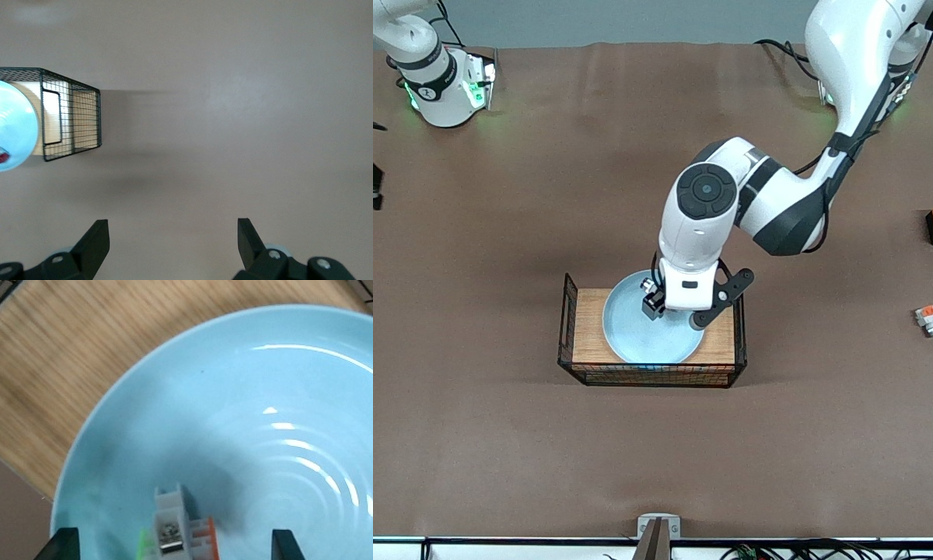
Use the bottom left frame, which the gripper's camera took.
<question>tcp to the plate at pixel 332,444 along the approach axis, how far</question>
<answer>0.011 m.</answer>
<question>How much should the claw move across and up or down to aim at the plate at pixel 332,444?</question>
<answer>Right 0.066 m, up 0.045 m.</answer>
